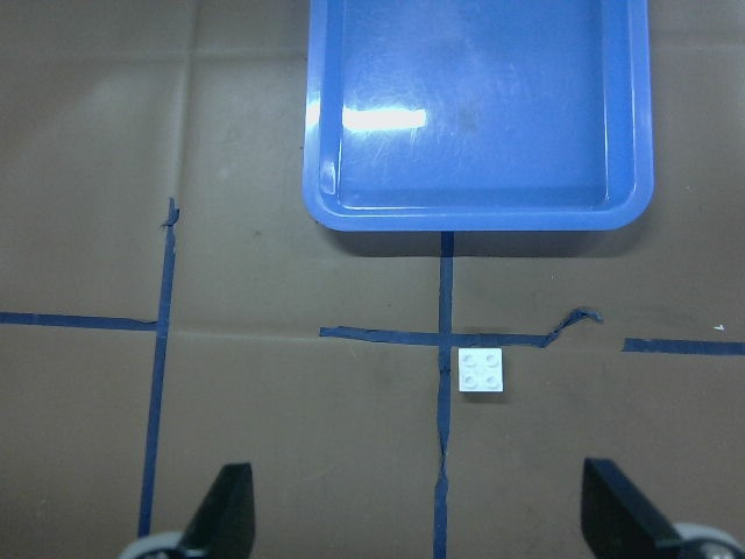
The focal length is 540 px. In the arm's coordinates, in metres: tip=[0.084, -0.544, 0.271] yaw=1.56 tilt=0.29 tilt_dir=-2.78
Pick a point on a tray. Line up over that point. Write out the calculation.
Tray: at (477, 216)
Going straight down, the gripper lands at: (430, 408)
Error right in the image ~ 0.040 m
Error up in the image ~ 0.142 m
Image right, in the arm's axes = (cos(yaw), sin(yaw)) = (cos(1.56), sin(1.56)) = (0.011, 1.000)
Image up, in the arm's axes = (-sin(yaw), cos(yaw)) = (-1.000, 0.011)
Move = error right * image right + error up * image up = 0.040 * (0.011, 1.000) + 0.142 * (-1.000, 0.011) = (-0.142, 0.042) m
New position = tip + move = (0.084, -0.544) + (-0.142, 0.042) = (-0.058, -0.502) m
Length of the move = sqrt((-0.142)**2 + 0.042**2) = 0.148 m
Already lined up (within 0.02 m)? 0.148 >= 0.02, so no
